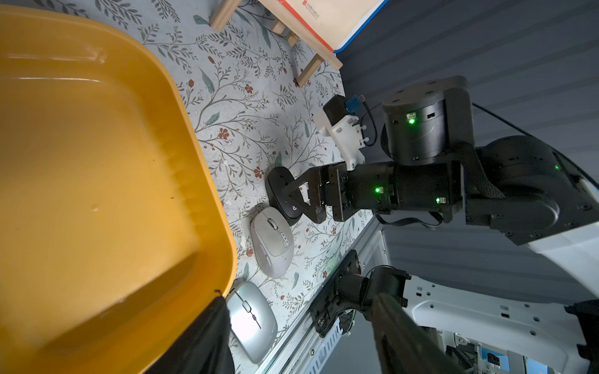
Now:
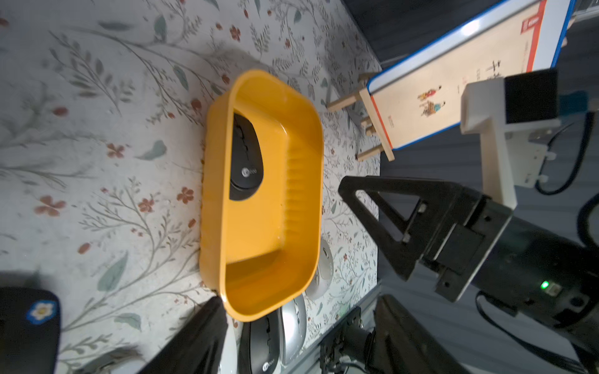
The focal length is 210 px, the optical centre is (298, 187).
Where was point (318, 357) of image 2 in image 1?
[310, 324]
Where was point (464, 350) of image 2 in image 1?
[477, 251]
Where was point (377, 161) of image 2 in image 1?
[336, 76]
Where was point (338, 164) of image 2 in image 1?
[266, 103]
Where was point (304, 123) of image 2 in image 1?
[134, 66]
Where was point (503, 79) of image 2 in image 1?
moved
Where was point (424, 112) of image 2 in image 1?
out of view
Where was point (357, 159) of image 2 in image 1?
[299, 84]
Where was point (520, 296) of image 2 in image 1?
moved
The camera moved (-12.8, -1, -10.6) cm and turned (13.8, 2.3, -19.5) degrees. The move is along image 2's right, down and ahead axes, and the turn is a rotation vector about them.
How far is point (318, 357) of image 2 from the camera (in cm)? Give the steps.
Same point in image 1: (310, 324)
Lens distortion: small, but non-square pixels can throw off triangulation
Depth ≈ 42.9 cm
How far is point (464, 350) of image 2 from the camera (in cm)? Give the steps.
Same point in image 1: (477, 251)
Lens distortion: small, but non-square pixels can throw off triangulation
Depth ≈ 60.5 cm
